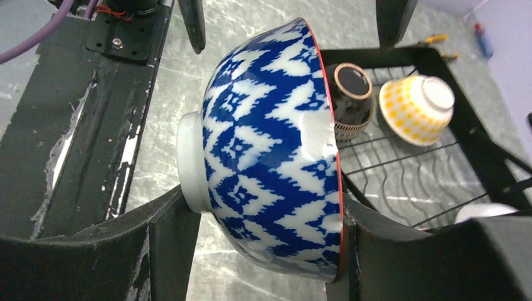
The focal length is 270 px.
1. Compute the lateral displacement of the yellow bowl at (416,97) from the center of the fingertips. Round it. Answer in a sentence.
The off-center distance of the yellow bowl at (416,97) from the gripper centerline is 21 cm right.
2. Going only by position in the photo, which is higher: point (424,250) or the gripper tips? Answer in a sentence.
In the photo, the gripper tips appear higher than point (424,250).
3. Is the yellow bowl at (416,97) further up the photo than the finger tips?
Yes.
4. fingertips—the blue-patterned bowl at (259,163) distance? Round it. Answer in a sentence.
The blue-patterned bowl at (259,163) sits 7 cm from the gripper's fingertips.
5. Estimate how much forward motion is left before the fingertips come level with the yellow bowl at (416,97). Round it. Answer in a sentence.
Counting only the direction the gripper points, the yellow bowl at (416,97) is ahead of the jaw tips by 23 cm.
